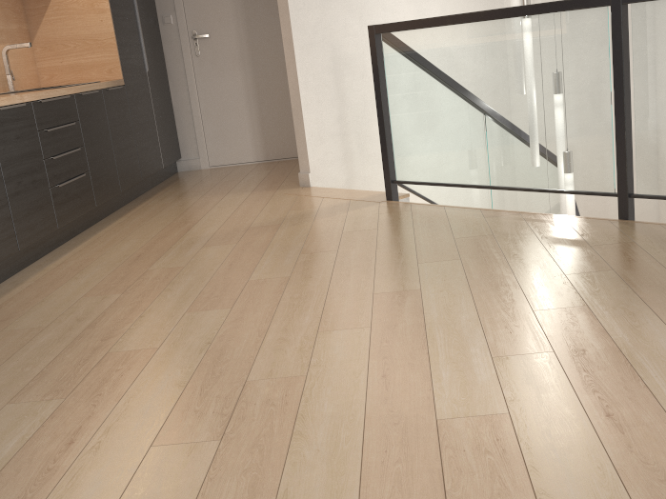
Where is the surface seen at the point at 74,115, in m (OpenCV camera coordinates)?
(-1.53, -0.79, 5.12)

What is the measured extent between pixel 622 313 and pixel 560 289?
34cm

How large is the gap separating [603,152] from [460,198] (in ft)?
5.26

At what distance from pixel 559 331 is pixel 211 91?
529cm

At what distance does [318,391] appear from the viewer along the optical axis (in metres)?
2.34

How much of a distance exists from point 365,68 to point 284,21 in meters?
0.72

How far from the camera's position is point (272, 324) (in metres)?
2.98

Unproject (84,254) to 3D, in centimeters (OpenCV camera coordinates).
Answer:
(-131, 3, 452)

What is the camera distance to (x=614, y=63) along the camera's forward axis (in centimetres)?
367

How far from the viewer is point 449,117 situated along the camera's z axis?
14.8 feet

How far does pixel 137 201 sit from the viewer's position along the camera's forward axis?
6.09 meters

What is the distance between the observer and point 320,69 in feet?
18.9

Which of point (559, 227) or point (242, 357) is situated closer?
point (242, 357)

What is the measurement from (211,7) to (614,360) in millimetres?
5648

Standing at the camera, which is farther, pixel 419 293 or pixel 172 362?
pixel 419 293

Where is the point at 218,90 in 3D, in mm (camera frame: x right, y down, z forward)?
(-971, -1351, 7281)

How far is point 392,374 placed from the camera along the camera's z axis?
7.84ft

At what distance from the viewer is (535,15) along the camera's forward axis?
3.94 metres

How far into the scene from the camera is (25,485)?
202cm

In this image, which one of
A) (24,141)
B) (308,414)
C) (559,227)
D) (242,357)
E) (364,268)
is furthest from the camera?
(24,141)

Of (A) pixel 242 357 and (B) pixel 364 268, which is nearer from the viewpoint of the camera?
(A) pixel 242 357

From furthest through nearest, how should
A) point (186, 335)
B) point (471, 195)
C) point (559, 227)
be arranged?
1. point (471, 195)
2. point (559, 227)
3. point (186, 335)

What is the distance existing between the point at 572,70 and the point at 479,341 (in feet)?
6.02
